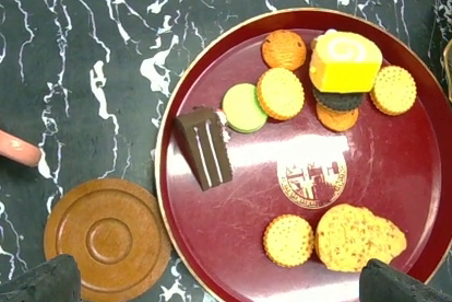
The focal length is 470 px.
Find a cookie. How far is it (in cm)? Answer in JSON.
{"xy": [283, 45], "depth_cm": 44.7}
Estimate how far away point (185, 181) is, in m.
0.432
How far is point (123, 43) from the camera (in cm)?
43.0
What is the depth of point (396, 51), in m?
0.459
